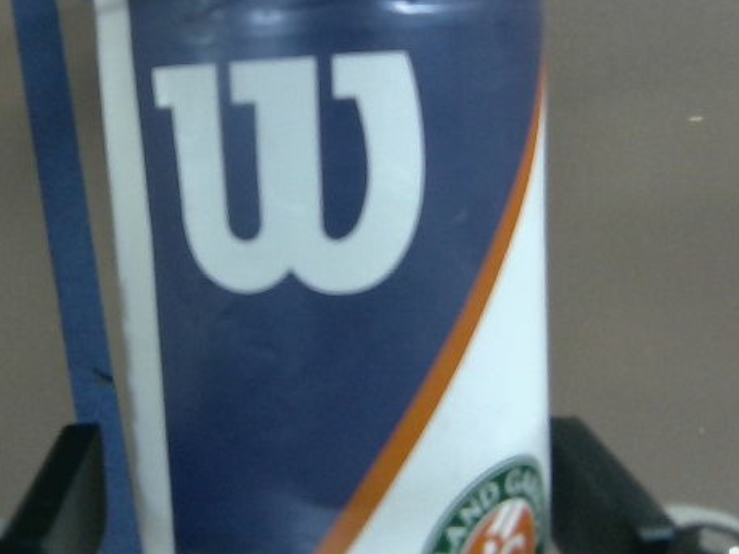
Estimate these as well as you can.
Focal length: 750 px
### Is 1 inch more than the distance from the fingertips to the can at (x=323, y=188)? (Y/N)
N

